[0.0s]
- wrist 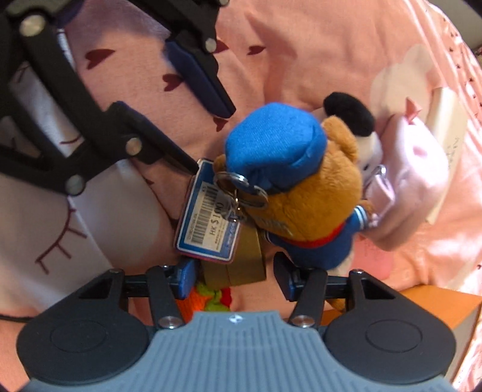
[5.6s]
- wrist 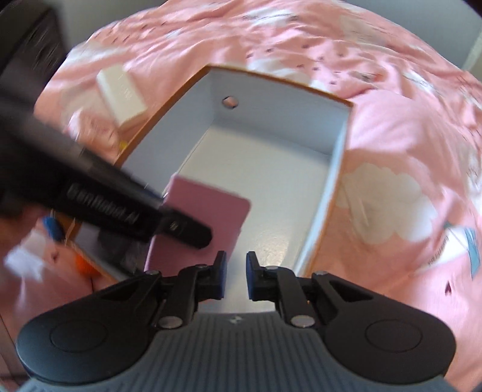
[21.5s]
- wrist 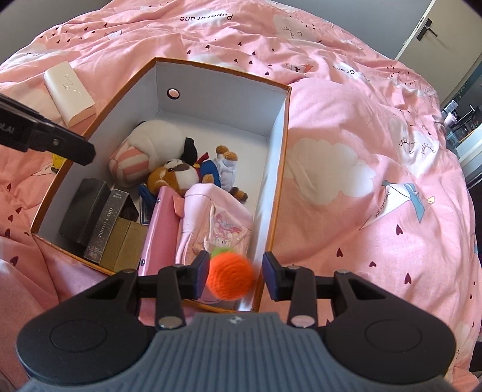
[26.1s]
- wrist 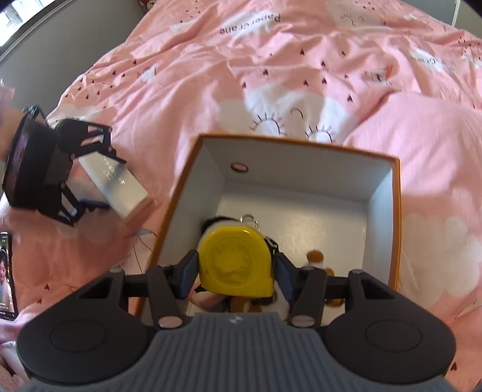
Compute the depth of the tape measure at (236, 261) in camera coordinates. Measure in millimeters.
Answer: 142 mm
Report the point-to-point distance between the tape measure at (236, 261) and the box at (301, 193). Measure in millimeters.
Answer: 199 mm
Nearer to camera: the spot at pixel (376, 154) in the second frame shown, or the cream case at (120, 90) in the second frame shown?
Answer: the spot at pixel (376, 154) in the second frame shown
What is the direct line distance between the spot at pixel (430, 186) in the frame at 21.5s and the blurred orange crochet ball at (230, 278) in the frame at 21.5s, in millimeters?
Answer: 498 mm
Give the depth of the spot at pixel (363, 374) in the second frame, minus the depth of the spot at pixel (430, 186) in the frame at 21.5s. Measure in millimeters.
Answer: -335 mm
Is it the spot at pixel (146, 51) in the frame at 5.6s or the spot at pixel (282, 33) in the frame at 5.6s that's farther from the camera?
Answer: the spot at pixel (282, 33) in the frame at 5.6s
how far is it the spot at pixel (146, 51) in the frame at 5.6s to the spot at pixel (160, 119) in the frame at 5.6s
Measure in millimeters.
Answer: 347 mm
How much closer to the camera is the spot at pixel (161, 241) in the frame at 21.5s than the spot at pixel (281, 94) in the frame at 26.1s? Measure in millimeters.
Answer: 142 mm
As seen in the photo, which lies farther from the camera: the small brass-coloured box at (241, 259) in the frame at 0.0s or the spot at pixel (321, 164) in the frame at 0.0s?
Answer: the small brass-coloured box at (241, 259) in the frame at 0.0s
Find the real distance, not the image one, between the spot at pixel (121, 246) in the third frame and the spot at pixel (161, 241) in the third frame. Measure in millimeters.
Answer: 47 mm
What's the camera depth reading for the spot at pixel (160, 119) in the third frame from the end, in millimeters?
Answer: 255 mm
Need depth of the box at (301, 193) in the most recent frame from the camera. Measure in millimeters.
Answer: 311 mm
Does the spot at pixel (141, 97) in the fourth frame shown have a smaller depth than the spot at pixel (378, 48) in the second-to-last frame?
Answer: yes
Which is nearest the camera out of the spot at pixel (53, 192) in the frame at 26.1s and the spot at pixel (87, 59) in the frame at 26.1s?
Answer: the spot at pixel (53, 192) in the frame at 26.1s
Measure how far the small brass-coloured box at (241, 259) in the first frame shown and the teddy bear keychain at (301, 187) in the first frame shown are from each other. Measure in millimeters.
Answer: 68 mm
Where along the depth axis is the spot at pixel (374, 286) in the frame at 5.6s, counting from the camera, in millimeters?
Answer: 232 mm
